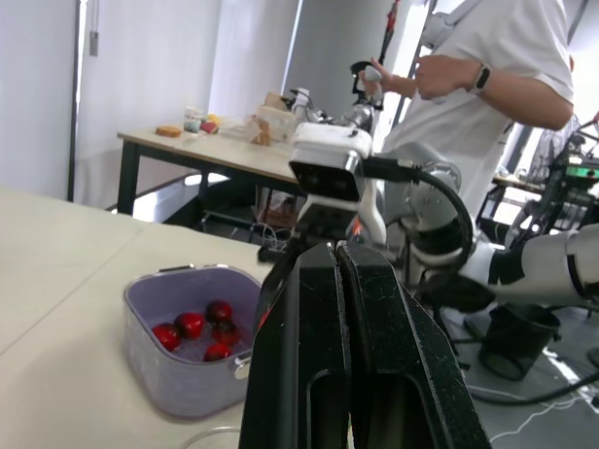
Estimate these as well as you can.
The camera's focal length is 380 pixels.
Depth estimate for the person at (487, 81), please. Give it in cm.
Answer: I'd estimate 82.4 centimetres.
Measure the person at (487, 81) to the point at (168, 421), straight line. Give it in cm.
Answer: I'd say 86.8 centimetres.
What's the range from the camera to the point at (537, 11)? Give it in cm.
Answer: Its depth is about 84.8 centimetres.
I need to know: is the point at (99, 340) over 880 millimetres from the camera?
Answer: No.
